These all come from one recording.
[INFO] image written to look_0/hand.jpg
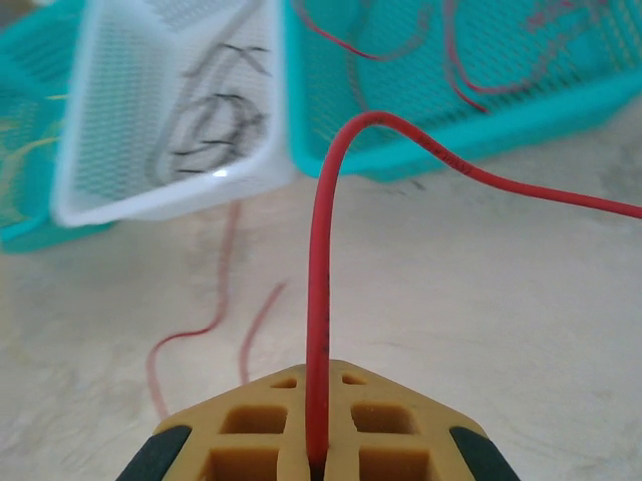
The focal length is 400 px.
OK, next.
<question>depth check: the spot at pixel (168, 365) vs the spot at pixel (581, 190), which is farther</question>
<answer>The spot at pixel (168, 365).</answer>
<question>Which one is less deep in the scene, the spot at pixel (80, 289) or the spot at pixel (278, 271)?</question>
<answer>The spot at pixel (278, 271).</answer>
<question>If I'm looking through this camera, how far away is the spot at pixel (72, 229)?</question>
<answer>Roughly 0.475 meters.</answer>
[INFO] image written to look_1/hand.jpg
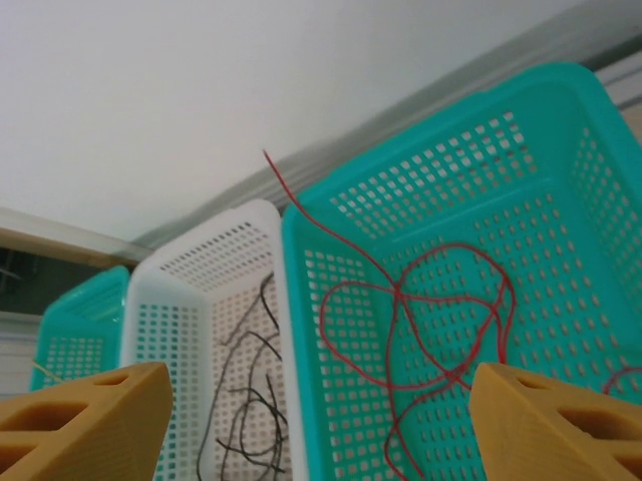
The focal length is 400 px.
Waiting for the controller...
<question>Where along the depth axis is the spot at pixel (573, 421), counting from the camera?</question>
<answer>Roughly 0.072 meters.</answer>
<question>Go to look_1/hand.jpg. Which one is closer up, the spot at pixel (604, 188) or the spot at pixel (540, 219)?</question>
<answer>The spot at pixel (604, 188).</answer>
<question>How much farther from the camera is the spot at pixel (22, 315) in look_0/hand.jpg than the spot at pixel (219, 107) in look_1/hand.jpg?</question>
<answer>0.137 meters.</answer>
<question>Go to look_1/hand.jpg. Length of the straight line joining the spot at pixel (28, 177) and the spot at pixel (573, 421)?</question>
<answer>Roughly 0.592 meters.</answer>
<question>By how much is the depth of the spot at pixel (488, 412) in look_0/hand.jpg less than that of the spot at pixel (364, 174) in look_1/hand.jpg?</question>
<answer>0.060 meters.</answer>
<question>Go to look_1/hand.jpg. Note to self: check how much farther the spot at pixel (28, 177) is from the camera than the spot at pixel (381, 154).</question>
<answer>Roughly 0.158 meters.</answer>
